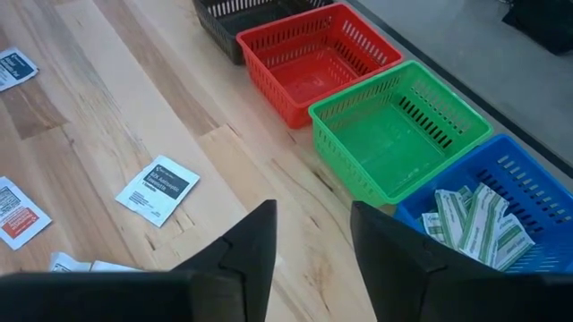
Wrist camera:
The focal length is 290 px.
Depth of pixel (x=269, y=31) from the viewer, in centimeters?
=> Roughly 31.7 centimeters
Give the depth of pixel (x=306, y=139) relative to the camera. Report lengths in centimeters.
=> Roughly 31.7 centimeters
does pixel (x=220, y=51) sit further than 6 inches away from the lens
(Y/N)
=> Y
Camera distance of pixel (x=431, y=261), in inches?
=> Roughly 2.5 inches
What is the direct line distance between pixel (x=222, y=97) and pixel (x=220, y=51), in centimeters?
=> Roughly 7.6 centimeters
